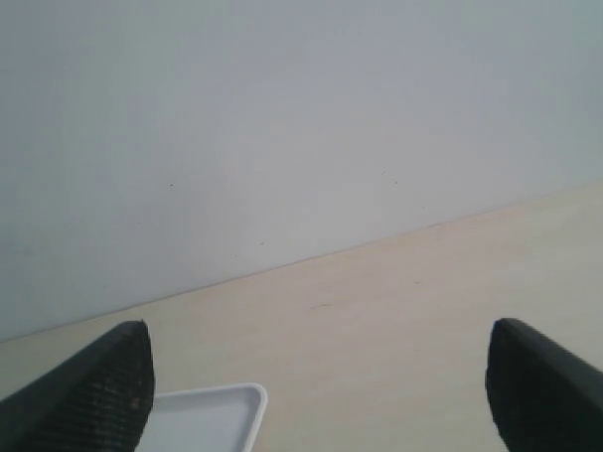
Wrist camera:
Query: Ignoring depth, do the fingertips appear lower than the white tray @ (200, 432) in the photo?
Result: No.
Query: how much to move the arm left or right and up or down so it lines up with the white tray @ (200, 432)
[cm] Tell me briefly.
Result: The move is 10.4cm to the left and 26.6cm down.
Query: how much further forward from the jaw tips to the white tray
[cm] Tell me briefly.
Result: That'd be 25.4cm.
